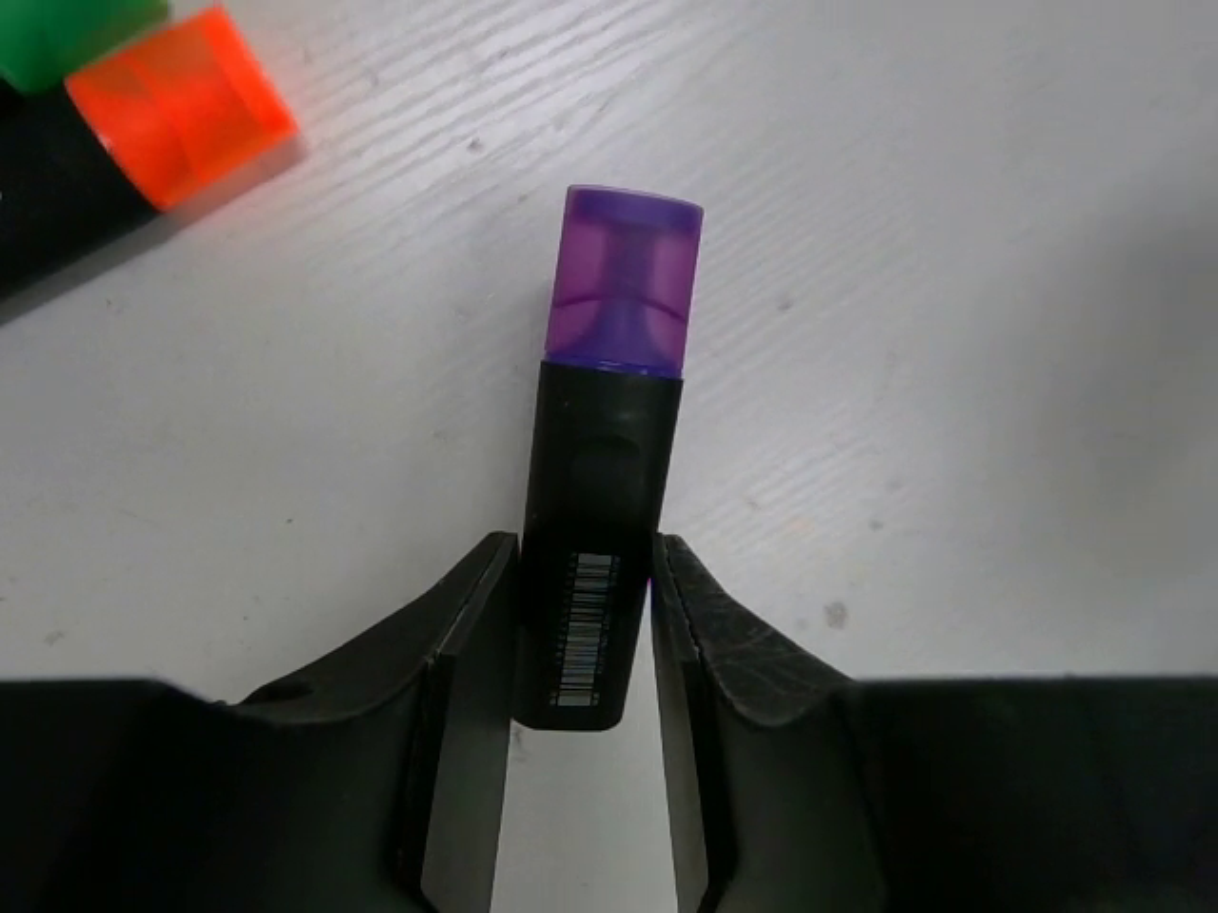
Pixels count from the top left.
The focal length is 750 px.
To tow the orange marker located at (181,105) closer to the centre of the photo, which side of it should the rope be tied to, left or right?
A) right
B) left
A)
If the photo were rotated 180 degrees, which side of the purple marker located at (606,516) would the orange marker located at (181,105) be on, right or left?
A) left
B) right
B)
